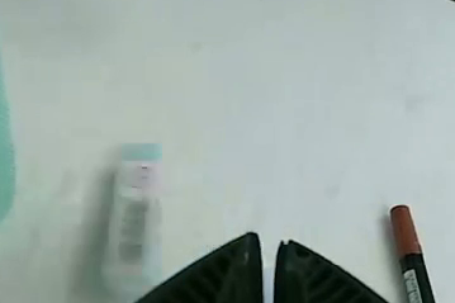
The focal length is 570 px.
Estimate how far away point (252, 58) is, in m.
0.287
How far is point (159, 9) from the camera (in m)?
0.287
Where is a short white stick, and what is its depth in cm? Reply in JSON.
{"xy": [134, 219], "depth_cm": 22.0}
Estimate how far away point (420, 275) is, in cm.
23.2
